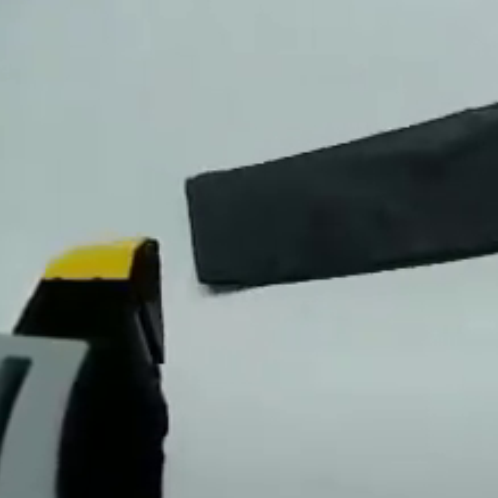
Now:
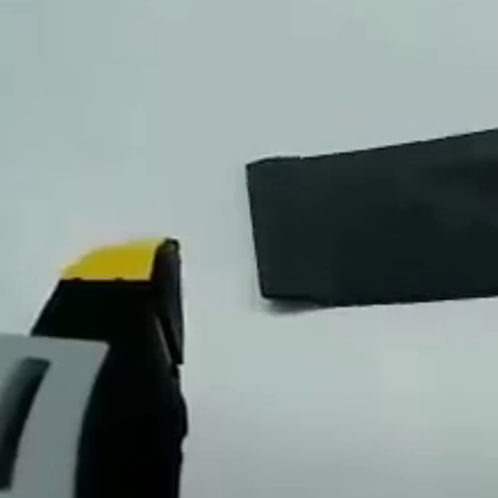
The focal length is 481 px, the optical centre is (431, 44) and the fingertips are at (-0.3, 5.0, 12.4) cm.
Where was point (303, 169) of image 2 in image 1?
[232, 179]
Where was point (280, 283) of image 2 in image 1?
[214, 271]
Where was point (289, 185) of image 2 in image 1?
[221, 193]
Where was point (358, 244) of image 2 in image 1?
[278, 235]
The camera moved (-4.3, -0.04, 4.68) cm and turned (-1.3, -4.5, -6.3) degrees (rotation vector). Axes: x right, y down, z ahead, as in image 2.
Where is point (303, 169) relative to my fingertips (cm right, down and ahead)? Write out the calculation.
Match in image 1: (232, 179)
Lens distortion: too large to triangulate
Estimated depth ≈ 23.9 cm
Right of the camera ≈ -6.7 cm
Down from the camera ≈ 6.5 cm
Offset = (right, down, depth) - fingertips = (-6.7, 6.5, 23.9) - (-0.3, 5.0, 12.4) = (-6.4, 1.5, 11.5) cm
Between the fingers? no
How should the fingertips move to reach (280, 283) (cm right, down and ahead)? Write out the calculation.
Match in image 1: (214, 271)
Lens distortion: too large to triangulate
Estimated depth ≈ 18.1 cm
Right of the camera ≈ -6.5 cm
Down from the camera ≈ 10.3 cm
Offset = (right, down, depth) - fingertips = (-6.5, 10.3, 18.1) - (-0.3, 5.0, 12.4) = (-6.2, 5.3, 5.7) cm
Between the fingers? no
